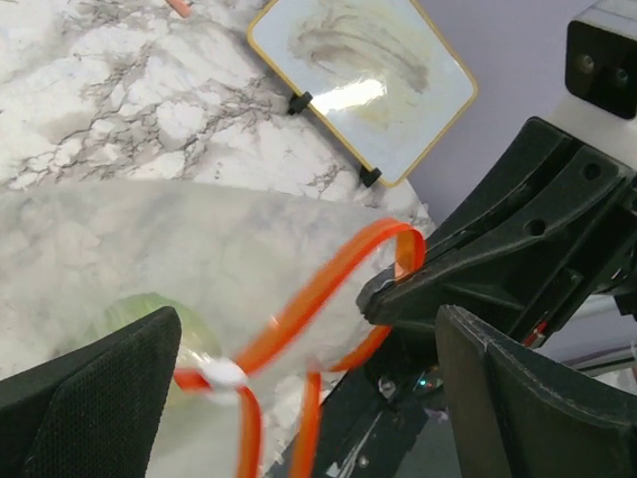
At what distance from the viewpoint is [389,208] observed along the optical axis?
29.86 inches

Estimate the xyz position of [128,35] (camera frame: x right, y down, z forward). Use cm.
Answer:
(-20.0, -21.4, 52.0)

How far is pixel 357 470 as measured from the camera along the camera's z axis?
0.501 meters

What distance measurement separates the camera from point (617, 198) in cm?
20.4

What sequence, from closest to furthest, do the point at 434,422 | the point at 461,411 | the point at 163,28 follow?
the point at 461,411
the point at 163,28
the point at 434,422

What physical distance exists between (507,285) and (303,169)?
443 mm

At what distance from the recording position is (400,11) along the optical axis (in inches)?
26.61

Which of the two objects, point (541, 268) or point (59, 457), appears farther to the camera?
point (541, 268)

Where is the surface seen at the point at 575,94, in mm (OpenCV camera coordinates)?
(125, -70, 235)

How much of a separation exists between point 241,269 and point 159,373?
37.6cm

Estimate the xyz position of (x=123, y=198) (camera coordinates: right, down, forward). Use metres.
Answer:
(-0.175, -0.036, 0.441)

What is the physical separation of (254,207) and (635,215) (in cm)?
40.5

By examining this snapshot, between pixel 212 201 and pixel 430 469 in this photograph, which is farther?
pixel 430 469

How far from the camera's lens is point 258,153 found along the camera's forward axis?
592 mm

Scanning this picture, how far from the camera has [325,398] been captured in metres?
0.518

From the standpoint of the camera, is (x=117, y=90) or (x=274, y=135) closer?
(x=117, y=90)

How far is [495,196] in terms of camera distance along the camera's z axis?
0.726 feet

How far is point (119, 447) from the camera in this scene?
105mm

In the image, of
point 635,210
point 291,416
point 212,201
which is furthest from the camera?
point 212,201

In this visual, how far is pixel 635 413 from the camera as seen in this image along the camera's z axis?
65mm

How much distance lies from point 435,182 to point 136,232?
0.577 m

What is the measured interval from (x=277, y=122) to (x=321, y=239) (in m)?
0.166

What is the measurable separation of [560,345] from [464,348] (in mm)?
827
